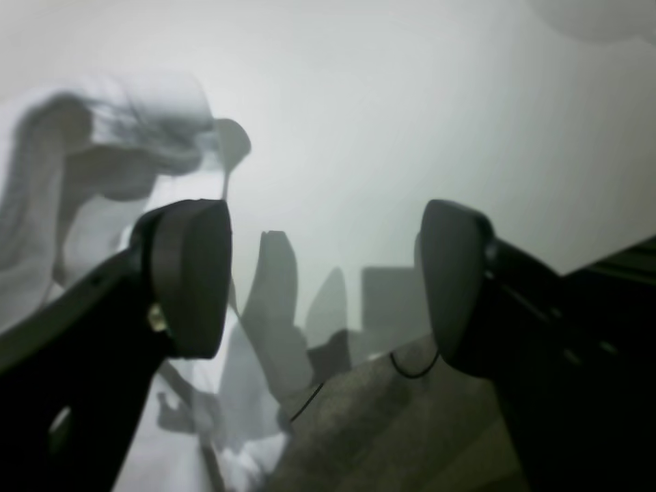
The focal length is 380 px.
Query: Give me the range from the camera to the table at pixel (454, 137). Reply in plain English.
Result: The depth of the table at pixel (454, 137) is 167 millimeters.
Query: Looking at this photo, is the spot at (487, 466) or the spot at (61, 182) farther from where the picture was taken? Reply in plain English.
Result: Comparing the spot at (487, 466) with the spot at (61, 182), the object at greater depth is the spot at (487, 466).
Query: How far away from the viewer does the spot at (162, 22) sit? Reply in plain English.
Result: Seen from the camera, the spot at (162, 22) lies at a depth of 157 millimeters.
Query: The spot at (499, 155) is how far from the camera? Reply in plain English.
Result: In this image, the depth of the spot at (499, 155) is roughly 169 millimeters.
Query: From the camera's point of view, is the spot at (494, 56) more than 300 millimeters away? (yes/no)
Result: No.
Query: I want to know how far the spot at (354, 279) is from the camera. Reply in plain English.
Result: Measured from the camera, the spot at (354, 279) is 172 millimeters away.
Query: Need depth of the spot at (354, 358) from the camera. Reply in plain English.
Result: The scene depth at the spot at (354, 358) is 175 millimeters.
